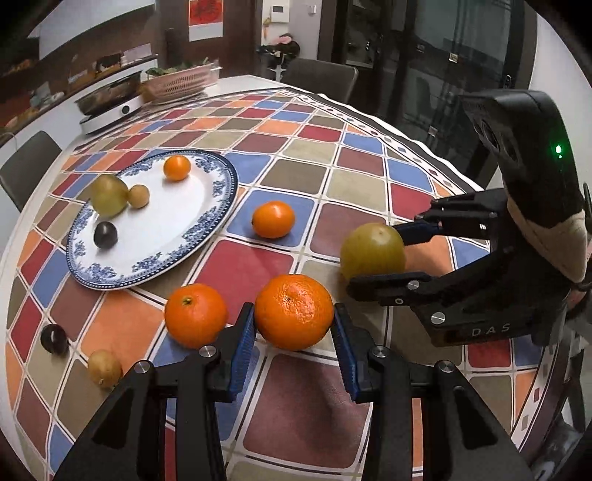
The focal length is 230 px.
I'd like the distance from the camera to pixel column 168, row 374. That's 6.5cm.
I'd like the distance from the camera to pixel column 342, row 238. That's 19.8cm.
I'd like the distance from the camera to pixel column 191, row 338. That's 11.4cm.
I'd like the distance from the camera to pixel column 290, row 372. That's 12.7cm.
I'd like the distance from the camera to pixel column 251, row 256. That's 18.1cm.
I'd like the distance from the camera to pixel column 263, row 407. That's 11.1cm.
